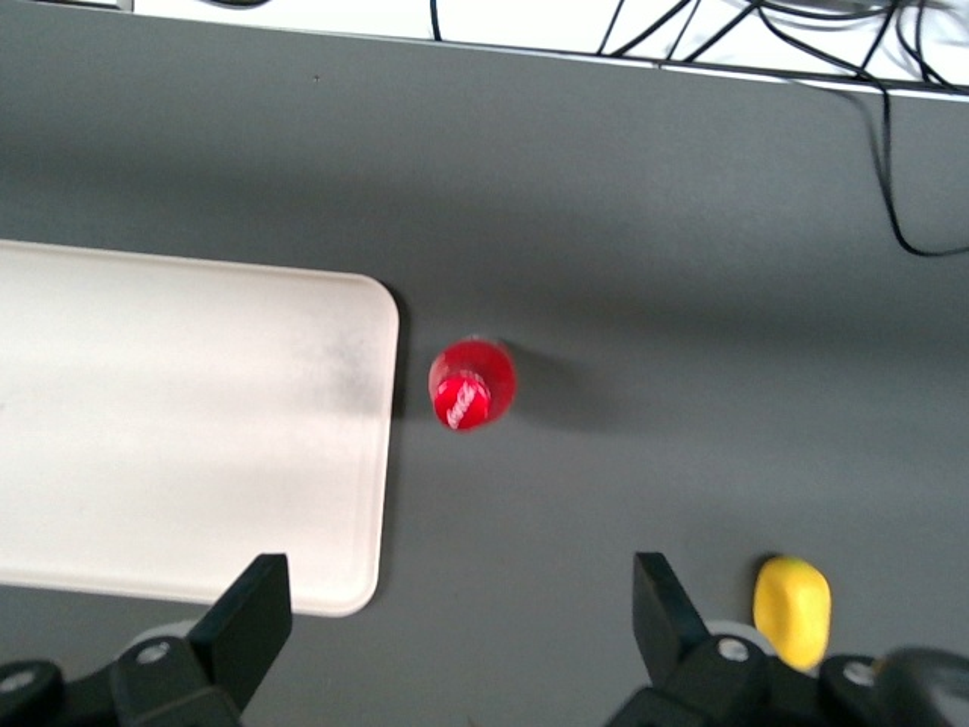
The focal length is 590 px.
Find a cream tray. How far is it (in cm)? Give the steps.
Position in the image: (152, 411)
Endpoints: (170, 598), (204, 260)
Span in the image = sqrt((204 - 170)^2 + (598 - 260)^2) = 340 px
Actual span ≈ 27.2 cm
Depth = focal length * actual span / span in the image = 590 * 27.2 / 340 = 47.2 cm
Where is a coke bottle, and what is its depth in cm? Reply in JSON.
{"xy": [474, 388], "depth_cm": 27.3}
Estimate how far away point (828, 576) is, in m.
0.467
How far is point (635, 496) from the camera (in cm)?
46.2
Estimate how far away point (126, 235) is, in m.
0.446
